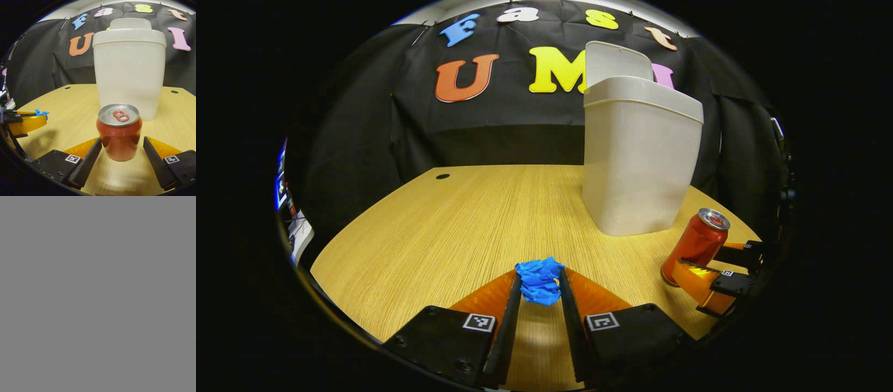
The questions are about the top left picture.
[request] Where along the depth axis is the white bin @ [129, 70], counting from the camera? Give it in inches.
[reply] 7.3 inches
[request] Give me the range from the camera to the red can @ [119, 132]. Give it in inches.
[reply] 3.7 inches
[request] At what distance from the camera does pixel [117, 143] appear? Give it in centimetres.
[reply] 9.9 centimetres
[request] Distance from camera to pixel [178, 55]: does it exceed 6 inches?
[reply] yes
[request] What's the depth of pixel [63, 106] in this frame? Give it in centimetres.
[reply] 41.6 centimetres
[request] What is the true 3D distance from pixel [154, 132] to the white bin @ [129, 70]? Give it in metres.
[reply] 0.189 metres
